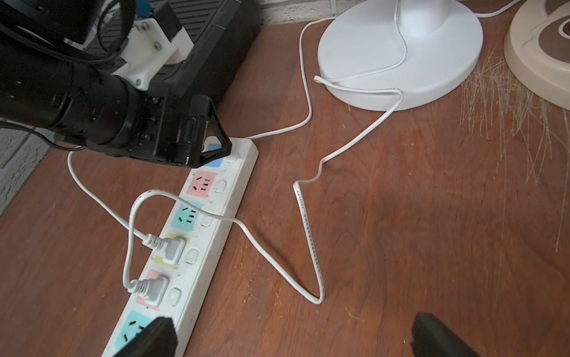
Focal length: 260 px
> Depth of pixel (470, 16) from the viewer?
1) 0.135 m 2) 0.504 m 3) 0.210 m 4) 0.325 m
4
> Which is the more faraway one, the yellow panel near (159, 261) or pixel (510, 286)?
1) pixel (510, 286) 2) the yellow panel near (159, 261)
2
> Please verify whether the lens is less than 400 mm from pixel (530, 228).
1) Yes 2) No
1
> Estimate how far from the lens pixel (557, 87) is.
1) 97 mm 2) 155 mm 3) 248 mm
3
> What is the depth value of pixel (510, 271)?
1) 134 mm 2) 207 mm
2
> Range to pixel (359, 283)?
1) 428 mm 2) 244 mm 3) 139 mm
2
